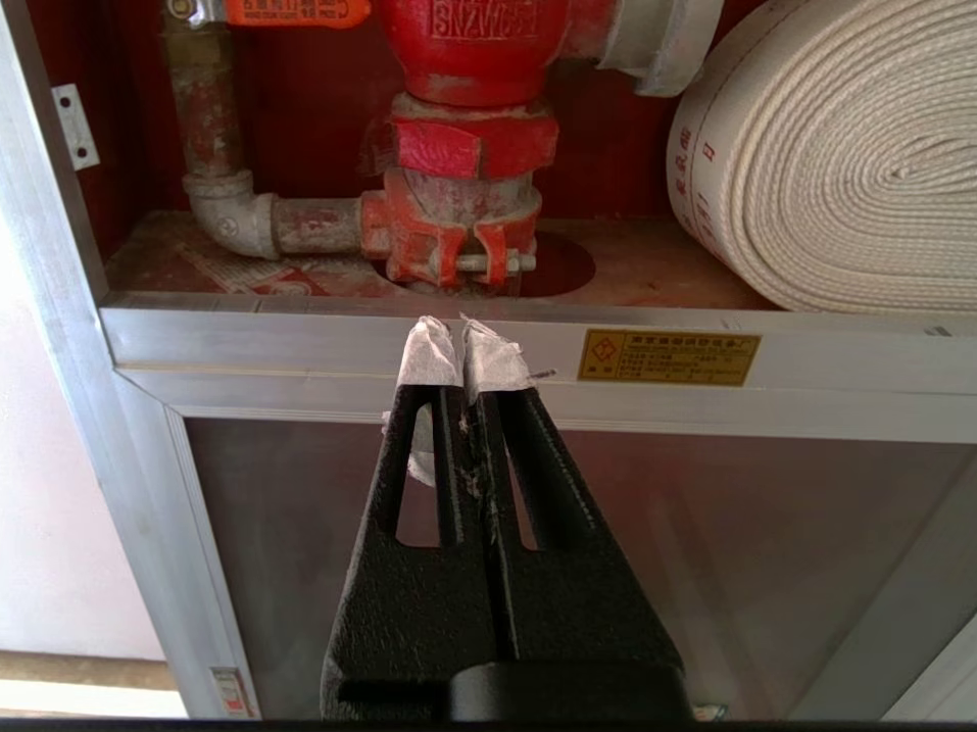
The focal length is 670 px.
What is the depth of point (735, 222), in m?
0.356
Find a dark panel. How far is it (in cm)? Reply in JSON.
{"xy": [719, 572], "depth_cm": 48.1}
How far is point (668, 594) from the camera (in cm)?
50.0
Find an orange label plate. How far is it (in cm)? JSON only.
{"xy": [669, 355], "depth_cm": 36.7}
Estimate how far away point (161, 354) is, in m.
0.383
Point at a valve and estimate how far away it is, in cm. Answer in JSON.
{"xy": [469, 134], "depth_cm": 34.4}
